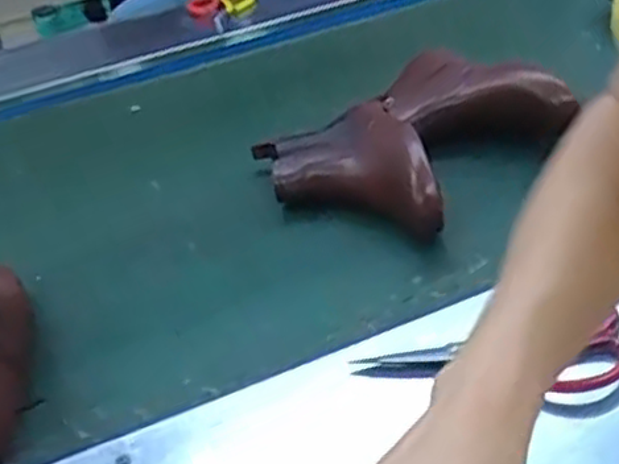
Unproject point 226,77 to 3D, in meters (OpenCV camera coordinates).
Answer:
(-0.120, -0.226, 1.264)

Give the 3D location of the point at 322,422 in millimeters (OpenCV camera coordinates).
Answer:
(10, 139, 612)

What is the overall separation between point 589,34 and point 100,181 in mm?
676

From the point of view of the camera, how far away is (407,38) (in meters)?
1.356

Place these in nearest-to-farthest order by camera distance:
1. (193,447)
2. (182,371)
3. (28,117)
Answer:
(193,447)
(182,371)
(28,117)

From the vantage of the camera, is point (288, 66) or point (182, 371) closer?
point (182, 371)

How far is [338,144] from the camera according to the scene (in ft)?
3.001

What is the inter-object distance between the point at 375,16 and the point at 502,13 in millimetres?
209

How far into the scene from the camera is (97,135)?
46.72 inches

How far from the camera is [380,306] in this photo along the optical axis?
0.757 m

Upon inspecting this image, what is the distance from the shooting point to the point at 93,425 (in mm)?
699

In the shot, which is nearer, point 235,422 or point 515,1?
point 235,422

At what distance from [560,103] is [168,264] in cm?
44.7

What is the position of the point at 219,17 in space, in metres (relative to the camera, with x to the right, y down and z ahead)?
(-0.138, -0.334, 1.355)

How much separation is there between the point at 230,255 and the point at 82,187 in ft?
1.253

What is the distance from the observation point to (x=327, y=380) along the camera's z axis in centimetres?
64.0

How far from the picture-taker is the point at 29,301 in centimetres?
84.7

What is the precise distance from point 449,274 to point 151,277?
0.308 m

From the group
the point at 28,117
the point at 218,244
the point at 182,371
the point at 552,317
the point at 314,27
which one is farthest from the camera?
the point at 314,27

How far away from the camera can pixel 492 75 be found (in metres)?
0.936

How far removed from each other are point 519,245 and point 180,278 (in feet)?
1.779

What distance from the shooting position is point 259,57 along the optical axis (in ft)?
4.200

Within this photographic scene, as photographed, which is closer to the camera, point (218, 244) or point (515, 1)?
point (218, 244)
